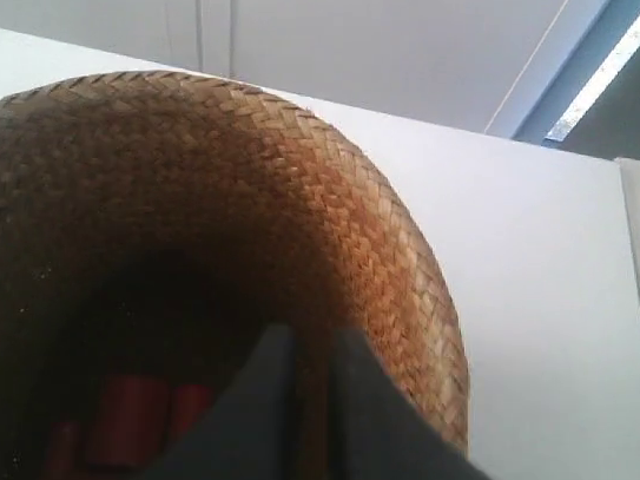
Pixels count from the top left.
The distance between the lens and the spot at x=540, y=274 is 20.5 inches.
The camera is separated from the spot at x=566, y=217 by 21.9 inches.
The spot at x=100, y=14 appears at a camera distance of 28.0 inches.
